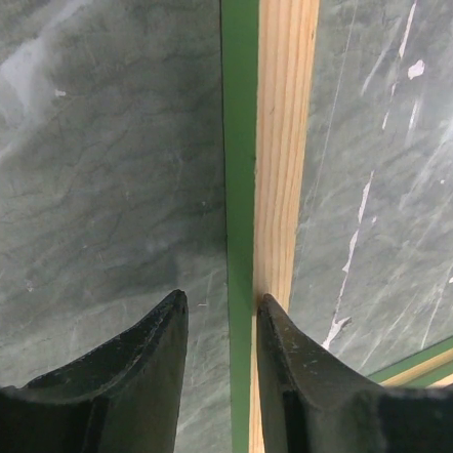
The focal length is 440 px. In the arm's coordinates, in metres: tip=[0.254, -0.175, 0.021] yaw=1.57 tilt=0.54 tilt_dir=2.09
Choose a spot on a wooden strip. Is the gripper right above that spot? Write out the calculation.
Wooden strip: pixel (275, 128)
Going straight down, the gripper lands at: (203, 274)
Gap right in the image ≈ 0.018 m
Gap up in the image ≈ 0.056 m
Image right, in the arm's axes = (cos(yaw), sin(yaw)) = (cos(1.57), sin(1.57)) = (0.001, 1.000)
Image up, in the arm's axes = (-sin(yaw), cos(yaw)) = (-1.000, 0.001)
Move = gap right * image right + gap up * image up = 0.018 * (0.001, 1.000) + 0.056 * (-1.000, 0.001) = (-0.056, 0.018) m
New position = tip + move = (0.254, -0.175) + (-0.056, 0.018) = (0.198, -0.157) m
Length of the move = sqrt((-0.056)^2 + 0.018^2) = 0.059 m
Lined up (within 0.02 m)? 0.059 >= 0.02, so no
